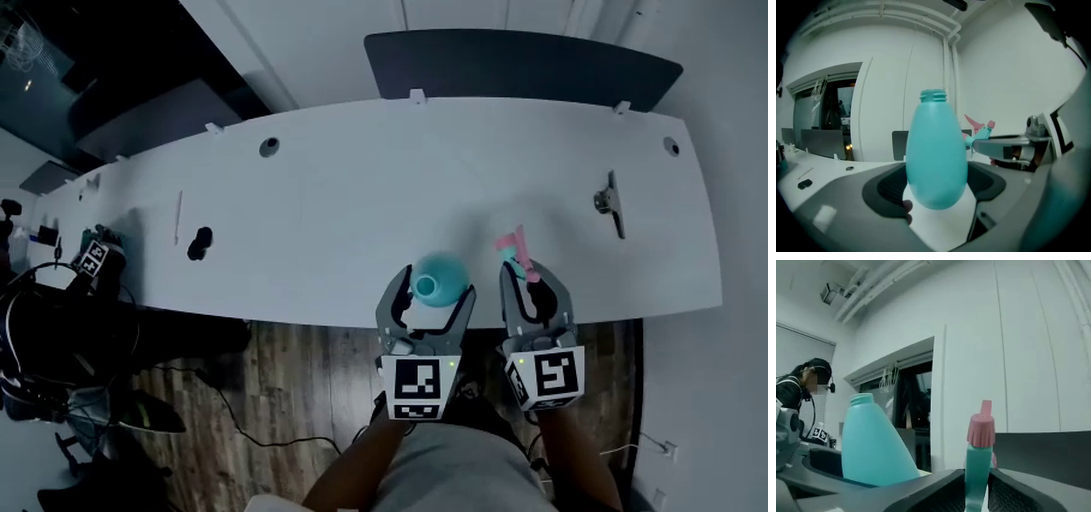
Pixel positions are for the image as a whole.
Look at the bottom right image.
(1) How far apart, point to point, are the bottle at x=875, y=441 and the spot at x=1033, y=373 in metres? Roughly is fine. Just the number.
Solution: 0.82
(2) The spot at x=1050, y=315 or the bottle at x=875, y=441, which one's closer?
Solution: bottle at x=875, y=441
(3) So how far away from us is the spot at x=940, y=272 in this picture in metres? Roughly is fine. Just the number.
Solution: 1.46
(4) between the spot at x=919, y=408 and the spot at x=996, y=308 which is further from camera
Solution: spot at x=919, y=408
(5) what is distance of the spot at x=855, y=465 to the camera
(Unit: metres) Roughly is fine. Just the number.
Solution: 0.12
